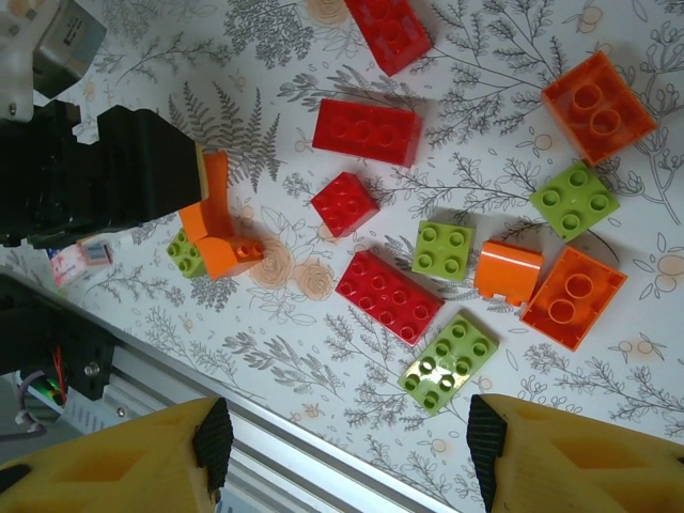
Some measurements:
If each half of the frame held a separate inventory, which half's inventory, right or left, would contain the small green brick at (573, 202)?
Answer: right
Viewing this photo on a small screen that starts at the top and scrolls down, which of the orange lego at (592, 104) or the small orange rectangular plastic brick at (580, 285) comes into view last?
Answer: the small orange rectangular plastic brick
